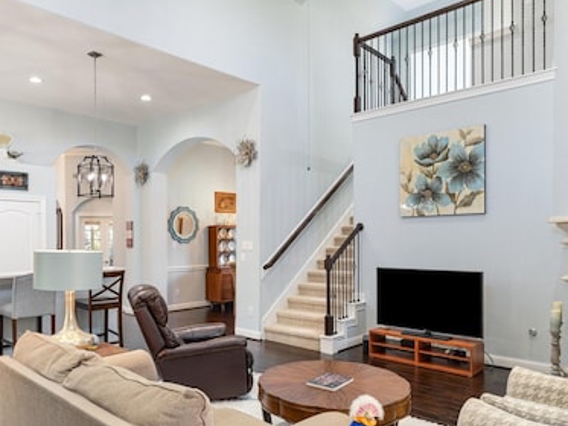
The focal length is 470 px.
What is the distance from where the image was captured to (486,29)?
7387mm

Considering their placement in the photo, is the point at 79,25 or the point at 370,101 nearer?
the point at 79,25

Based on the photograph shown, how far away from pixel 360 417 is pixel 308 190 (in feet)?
20.5

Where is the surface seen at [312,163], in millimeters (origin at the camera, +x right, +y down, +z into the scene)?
(451, -798, 7831)

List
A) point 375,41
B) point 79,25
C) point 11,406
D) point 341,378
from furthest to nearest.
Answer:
point 375,41 > point 79,25 > point 341,378 > point 11,406

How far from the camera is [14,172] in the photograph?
6772 mm

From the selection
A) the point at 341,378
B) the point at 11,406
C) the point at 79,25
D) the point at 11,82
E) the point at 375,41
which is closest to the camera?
the point at 11,406

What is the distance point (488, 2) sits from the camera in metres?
7.48

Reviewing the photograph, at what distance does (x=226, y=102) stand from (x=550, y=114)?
4258 mm

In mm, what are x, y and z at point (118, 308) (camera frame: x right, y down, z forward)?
(-2051, 1174, 5620)

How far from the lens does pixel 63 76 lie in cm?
603

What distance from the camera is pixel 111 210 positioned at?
10405 mm

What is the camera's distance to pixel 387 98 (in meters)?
8.33

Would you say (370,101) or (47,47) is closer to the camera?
(47,47)

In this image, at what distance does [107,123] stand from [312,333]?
513cm

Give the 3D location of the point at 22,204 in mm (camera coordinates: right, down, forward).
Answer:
(-3938, -122, 6831)

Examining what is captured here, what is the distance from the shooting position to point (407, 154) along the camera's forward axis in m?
6.07

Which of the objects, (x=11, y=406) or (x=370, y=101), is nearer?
(x=11, y=406)

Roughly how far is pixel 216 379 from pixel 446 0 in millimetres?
9248

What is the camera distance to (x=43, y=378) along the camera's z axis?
82.6 inches

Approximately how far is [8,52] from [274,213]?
3923mm

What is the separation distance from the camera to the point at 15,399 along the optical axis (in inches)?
85.9

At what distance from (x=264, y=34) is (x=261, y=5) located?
40 centimetres
